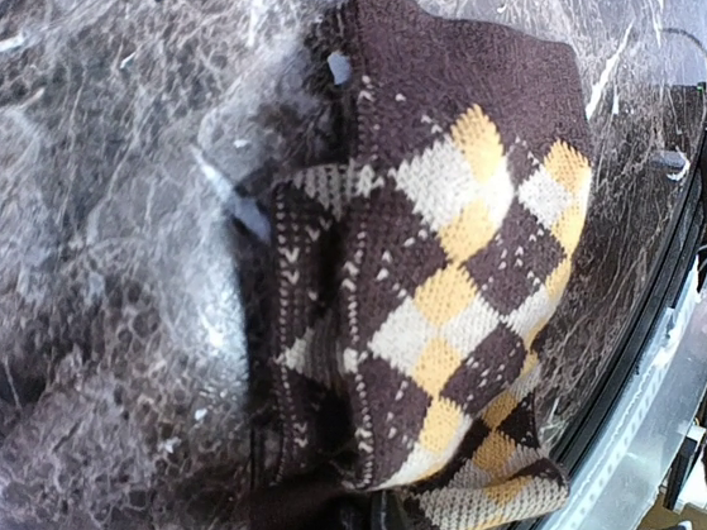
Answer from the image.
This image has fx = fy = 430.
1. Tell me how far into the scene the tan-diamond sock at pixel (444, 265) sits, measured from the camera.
2.9 inches
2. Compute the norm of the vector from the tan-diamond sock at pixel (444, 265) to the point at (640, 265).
6.5 inches
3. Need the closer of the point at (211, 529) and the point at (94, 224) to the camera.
The point at (94, 224)
